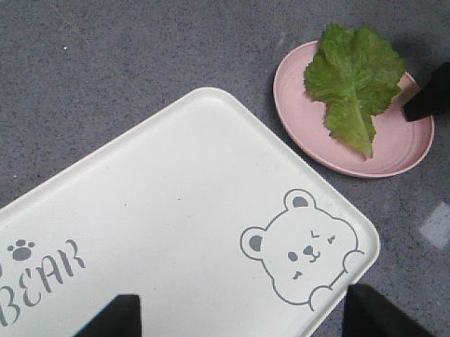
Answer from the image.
Q: Still short of the bear drawing after the jaws advance 20 centimeters straight ahead?
A: Yes
Q: Tool tip moves 20 centimeters along its heading. Still short of the tray @ 196,214 afterwards?
A: Yes
Q: To get my fingers lined up with the bear drawing, which way and how far do I move sideways?
A: 6.9 centimeters to the right
Q: Can you confirm the jaws are lined up with the tray @ 196,214 to within 5 centimeters?
A: No
